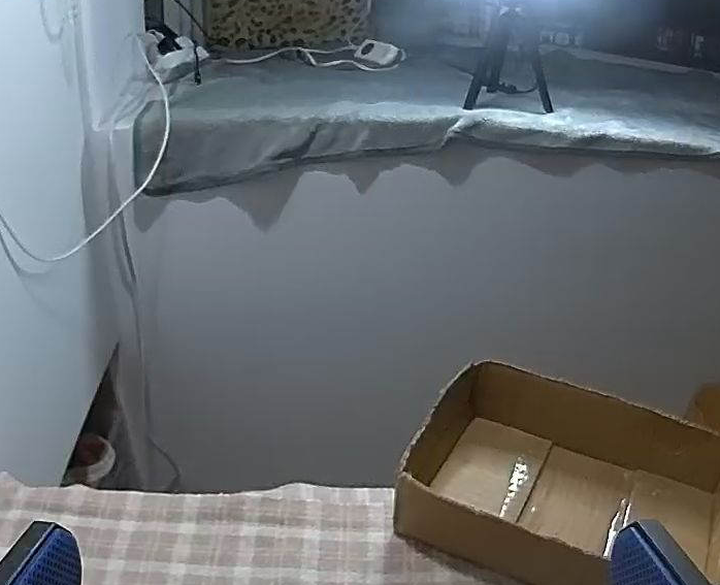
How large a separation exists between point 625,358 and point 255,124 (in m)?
0.671

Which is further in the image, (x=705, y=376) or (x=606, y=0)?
(x=606, y=0)

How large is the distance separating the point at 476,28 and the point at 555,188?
0.711 m

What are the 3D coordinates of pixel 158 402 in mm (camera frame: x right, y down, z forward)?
(-318, 171, 954)

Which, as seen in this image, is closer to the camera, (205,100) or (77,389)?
(77,389)

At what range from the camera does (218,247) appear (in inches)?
32.87

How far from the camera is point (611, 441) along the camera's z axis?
51.2cm

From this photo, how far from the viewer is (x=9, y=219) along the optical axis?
53.8 centimetres

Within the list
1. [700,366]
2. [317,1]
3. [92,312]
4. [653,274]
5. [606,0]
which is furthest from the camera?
[606,0]

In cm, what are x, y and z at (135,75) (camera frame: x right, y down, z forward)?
(-34.7, -34.4, 91.2)

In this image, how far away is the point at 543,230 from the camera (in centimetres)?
84.9

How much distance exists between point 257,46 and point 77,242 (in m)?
0.707

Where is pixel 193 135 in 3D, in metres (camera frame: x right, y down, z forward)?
(-0.205, -0.197, 0.755)

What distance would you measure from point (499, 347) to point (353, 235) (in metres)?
0.285

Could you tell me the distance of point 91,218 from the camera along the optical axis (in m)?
0.763

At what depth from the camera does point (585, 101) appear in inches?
36.56

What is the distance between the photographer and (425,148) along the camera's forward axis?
779 millimetres

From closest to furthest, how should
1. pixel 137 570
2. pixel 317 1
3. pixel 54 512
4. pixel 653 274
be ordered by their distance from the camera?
pixel 137 570 < pixel 54 512 < pixel 653 274 < pixel 317 1

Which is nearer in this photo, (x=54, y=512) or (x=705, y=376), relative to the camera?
(x=54, y=512)

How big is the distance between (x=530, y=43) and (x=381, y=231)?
1.160 feet

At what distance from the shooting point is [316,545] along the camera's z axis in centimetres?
44.2

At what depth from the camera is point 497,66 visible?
0.874m

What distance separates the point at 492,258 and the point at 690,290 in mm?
343
